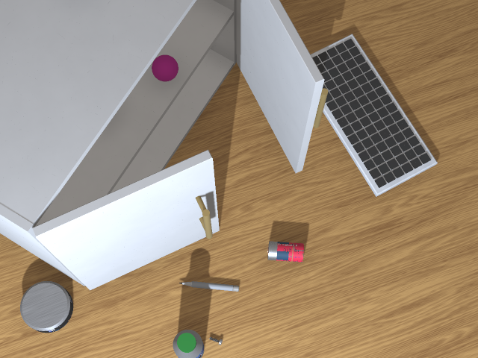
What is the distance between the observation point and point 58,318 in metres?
1.319

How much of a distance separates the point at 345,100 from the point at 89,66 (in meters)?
0.562

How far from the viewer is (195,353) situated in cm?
125.9

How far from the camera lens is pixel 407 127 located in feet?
4.757

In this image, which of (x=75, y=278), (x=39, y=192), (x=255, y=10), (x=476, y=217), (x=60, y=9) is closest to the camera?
(x=39, y=192)

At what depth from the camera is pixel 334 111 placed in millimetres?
1457

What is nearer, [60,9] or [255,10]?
[60,9]

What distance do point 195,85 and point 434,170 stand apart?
47.1 cm

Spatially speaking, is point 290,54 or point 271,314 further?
point 271,314

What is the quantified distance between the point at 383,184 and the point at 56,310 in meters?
0.614

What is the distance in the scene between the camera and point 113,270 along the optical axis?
131.7 centimetres

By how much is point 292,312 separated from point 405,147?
0.368 m

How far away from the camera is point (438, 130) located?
1.463m

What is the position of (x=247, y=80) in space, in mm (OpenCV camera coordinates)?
(16, -185, 1480)

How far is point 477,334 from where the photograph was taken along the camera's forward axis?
1.347 m

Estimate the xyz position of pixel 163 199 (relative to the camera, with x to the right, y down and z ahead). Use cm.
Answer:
(-10.6, 2.9, 109.4)

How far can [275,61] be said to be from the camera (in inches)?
48.04
